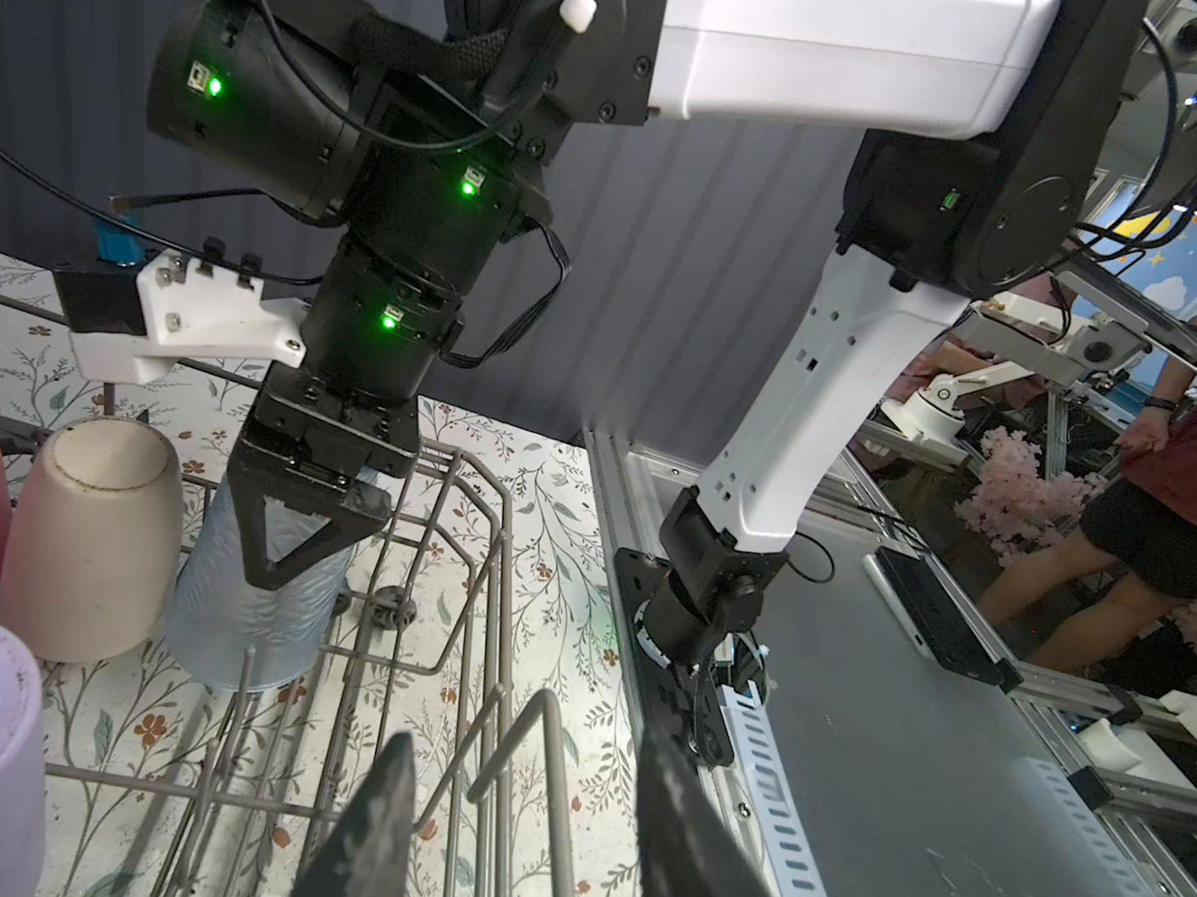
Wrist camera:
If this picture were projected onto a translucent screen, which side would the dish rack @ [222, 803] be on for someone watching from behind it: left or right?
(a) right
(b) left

(a)

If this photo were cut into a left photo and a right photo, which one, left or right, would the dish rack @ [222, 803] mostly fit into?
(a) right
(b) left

(b)

